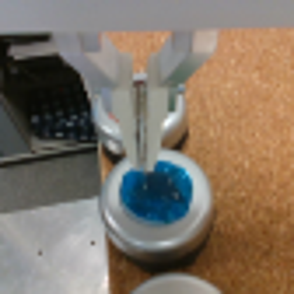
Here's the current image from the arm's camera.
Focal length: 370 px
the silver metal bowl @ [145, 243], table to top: 40 millimeters
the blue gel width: 40 millimeters
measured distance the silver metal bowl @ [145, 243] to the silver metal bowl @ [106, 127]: 87 millimeters
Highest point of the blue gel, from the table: 42 millimeters
